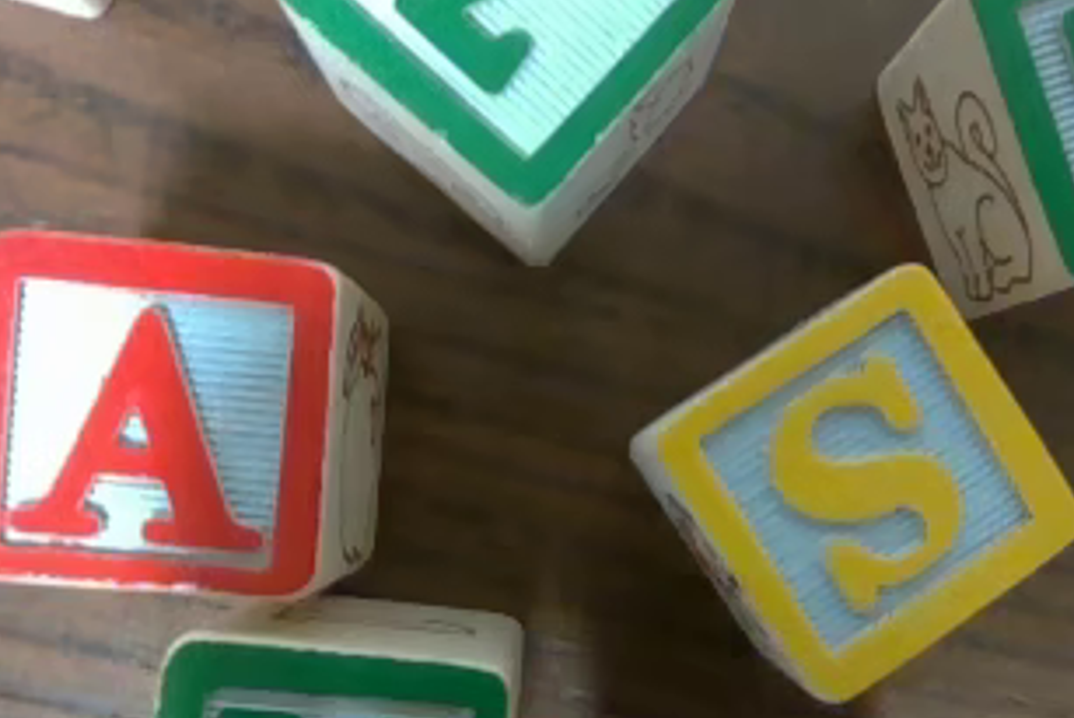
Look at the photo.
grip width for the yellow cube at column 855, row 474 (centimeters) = 3.1
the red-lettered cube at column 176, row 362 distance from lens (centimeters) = 9.5
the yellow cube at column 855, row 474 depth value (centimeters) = 10.1
